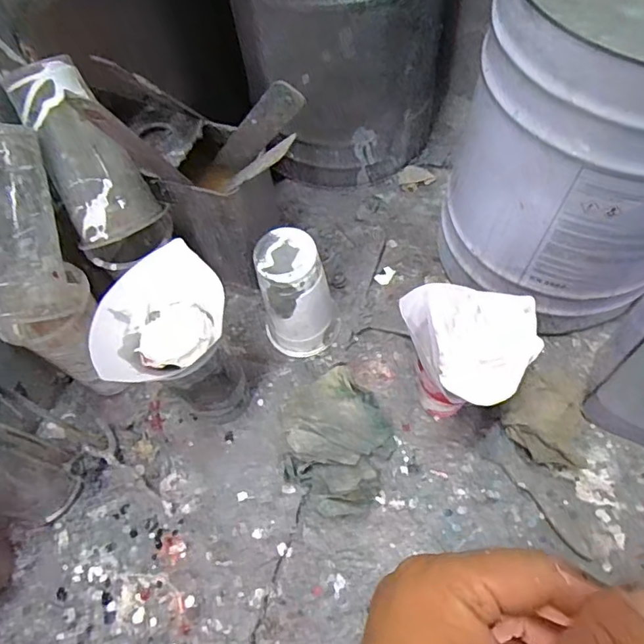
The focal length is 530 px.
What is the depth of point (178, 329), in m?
0.472
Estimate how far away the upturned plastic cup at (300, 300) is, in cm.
57.7
